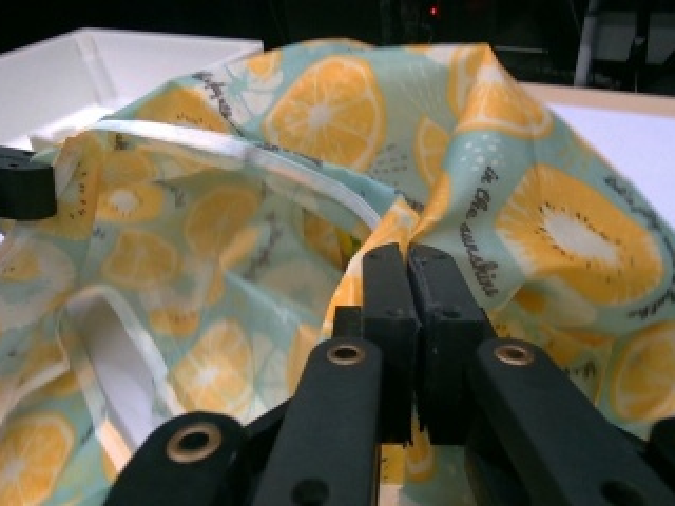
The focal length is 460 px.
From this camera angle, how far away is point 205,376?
193mm

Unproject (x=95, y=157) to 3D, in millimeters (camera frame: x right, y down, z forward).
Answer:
(-99, -40, 194)

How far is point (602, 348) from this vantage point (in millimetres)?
154

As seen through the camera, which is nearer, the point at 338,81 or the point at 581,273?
the point at 581,273

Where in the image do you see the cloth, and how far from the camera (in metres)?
(507, 211), 0.128 metres

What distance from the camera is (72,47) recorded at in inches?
21.43

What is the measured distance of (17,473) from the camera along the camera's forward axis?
0.199 metres

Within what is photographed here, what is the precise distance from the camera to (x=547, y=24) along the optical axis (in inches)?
73.39

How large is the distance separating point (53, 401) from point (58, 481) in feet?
0.112

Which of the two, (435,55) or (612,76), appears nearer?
(435,55)

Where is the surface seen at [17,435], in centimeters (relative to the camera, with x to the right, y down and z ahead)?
(-13.7, 7.9, 20.5)

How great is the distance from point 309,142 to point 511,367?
0.132 meters

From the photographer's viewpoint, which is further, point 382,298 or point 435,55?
point 435,55

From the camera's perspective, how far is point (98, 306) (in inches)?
8.51

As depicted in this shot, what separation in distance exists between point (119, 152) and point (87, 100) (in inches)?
18.06

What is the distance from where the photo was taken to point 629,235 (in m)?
0.139

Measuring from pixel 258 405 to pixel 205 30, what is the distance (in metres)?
1.674

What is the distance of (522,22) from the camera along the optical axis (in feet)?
6.397
